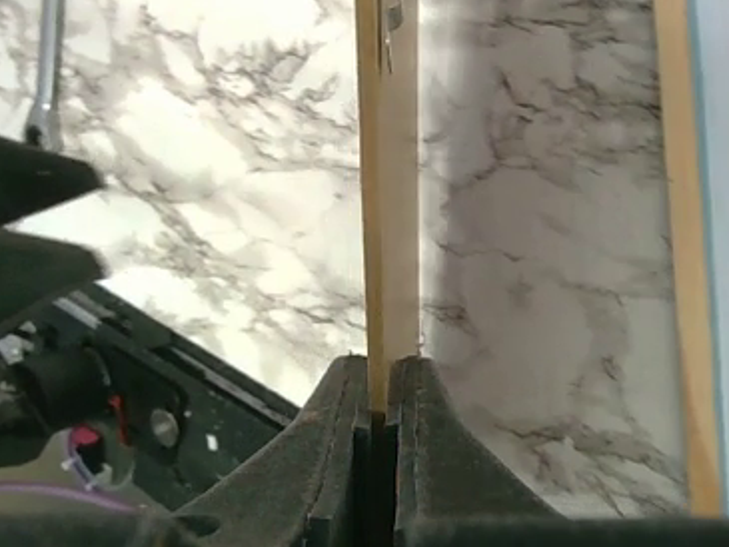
(1) What depth does the camera see point (130, 336) at?
Solution: Around 62.6 cm.
(2) How far does point (580, 208) lie from the point of view of this shot?
Solution: About 38.1 cm.
(3) How much further away from here is point (490, 434) than point (576, 114)?
Solution: It's 6.9 cm farther away.
(4) How far is point (576, 114) to point (130, 336)?
Solution: Looks like 40.0 cm.
